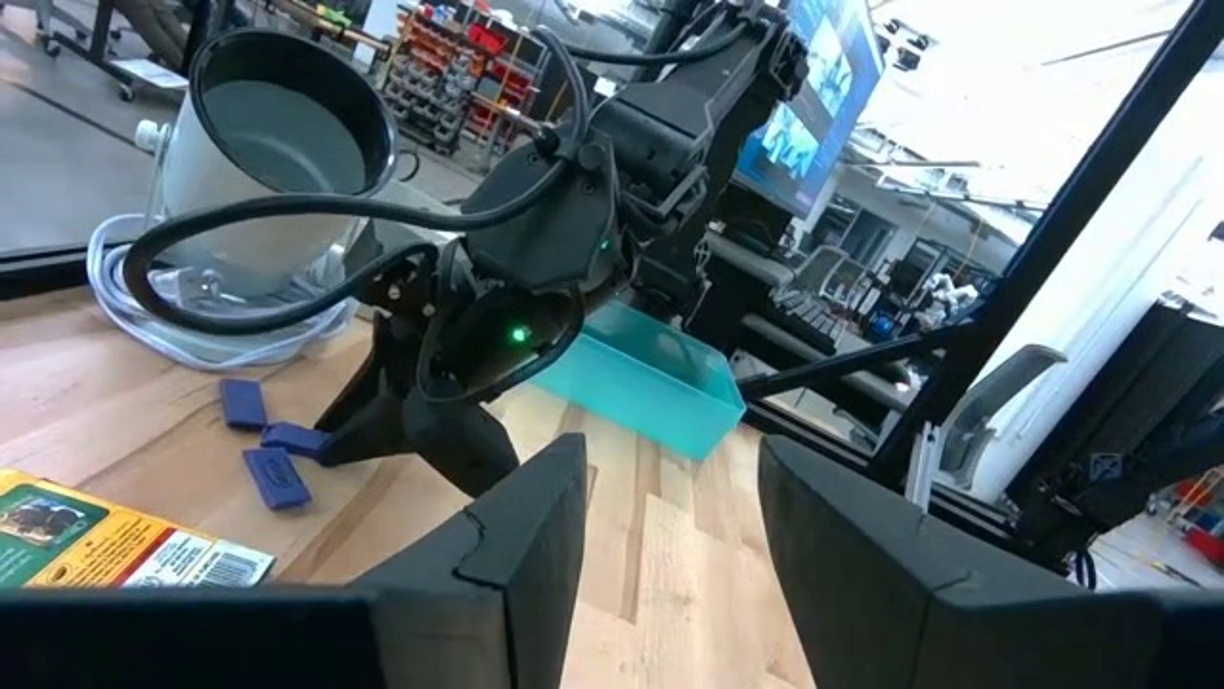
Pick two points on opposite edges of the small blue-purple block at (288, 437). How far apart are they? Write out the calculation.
True span ≈ 2.9 cm
Endpoints: (264, 432), (321, 445)
Span in pixels = √((321 - 264)² + (445 - 432)²) = 58 px
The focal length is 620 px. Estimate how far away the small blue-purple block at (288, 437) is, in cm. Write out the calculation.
Distance = focal length · true span / span in pixels = 620 · 2.9 / 58 = 31.0 cm
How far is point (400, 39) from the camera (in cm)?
325.6
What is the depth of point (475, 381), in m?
0.28
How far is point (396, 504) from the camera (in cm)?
31.8
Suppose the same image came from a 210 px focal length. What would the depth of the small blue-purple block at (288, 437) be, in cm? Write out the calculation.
Distance = focal length · true span / span in pixels = 210 · 2.9 / 58 = 10.5 cm
